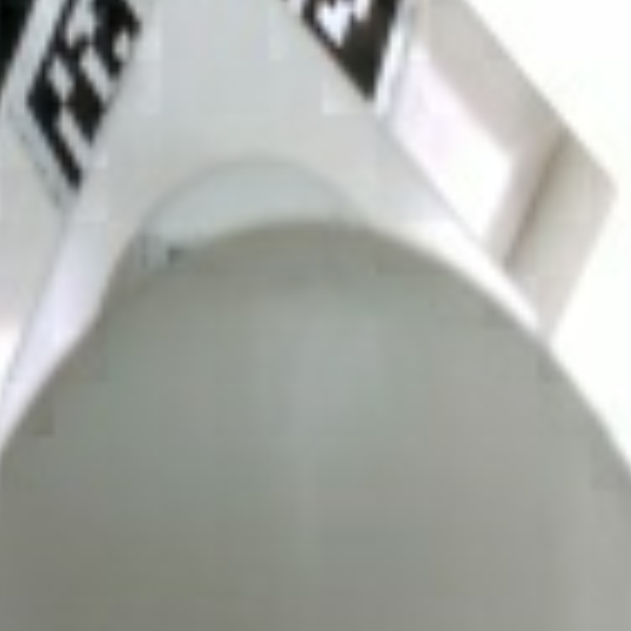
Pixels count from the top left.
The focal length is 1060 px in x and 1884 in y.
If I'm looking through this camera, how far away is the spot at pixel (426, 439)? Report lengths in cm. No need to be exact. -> 7 cm
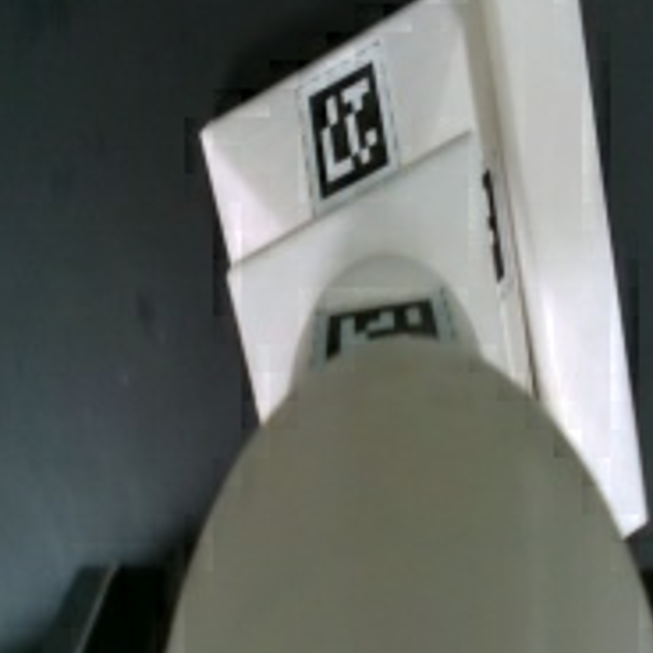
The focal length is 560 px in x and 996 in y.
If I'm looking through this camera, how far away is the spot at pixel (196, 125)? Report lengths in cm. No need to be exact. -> 18 cm
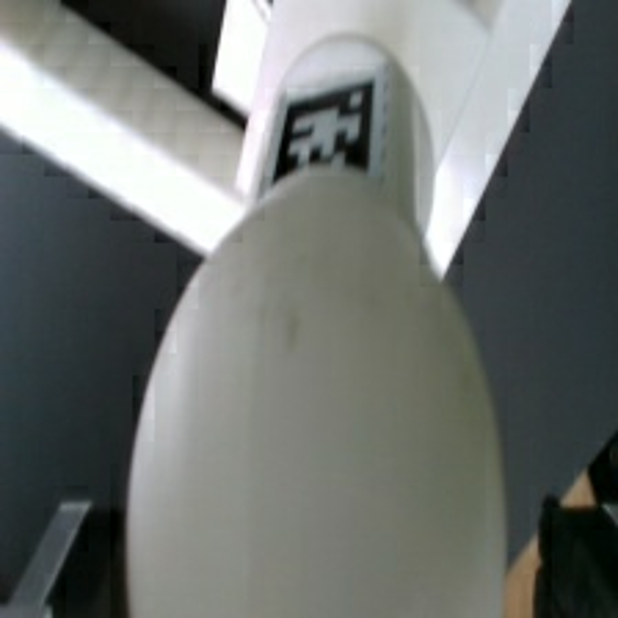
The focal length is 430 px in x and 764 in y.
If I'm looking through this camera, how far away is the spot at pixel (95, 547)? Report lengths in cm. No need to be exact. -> 9 cm
